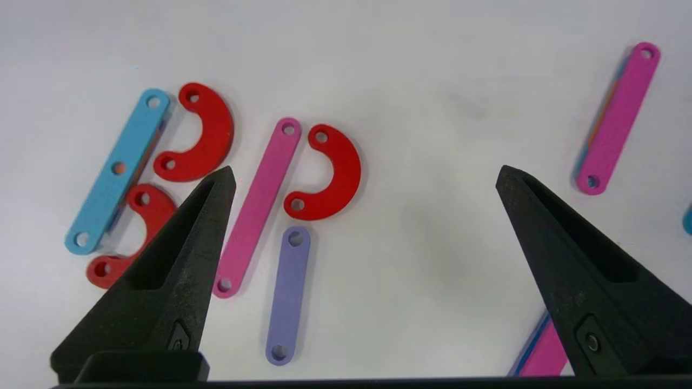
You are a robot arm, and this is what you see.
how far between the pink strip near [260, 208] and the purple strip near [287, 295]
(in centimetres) 6.0 centimetres
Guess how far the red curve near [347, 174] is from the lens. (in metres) 0.242 metres
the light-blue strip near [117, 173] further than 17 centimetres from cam yep
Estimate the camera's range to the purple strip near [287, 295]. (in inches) 8.8 inches
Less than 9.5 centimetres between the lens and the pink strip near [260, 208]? nope
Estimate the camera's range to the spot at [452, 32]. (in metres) 0.272 metres
